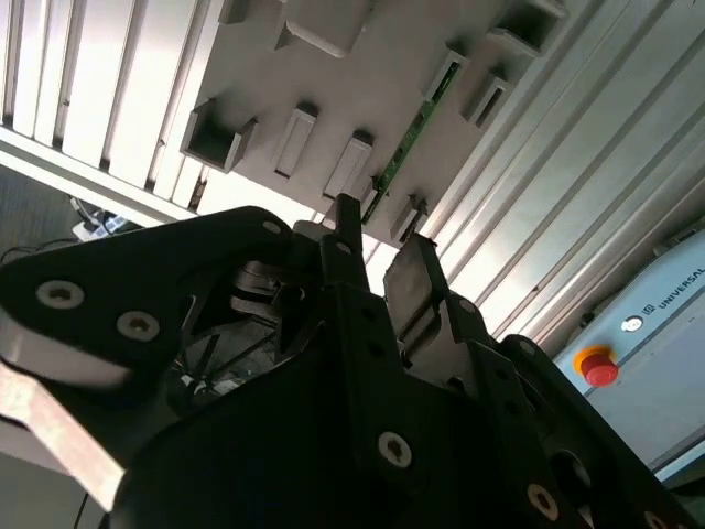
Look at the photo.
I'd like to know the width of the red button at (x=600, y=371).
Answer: about 1.2 in
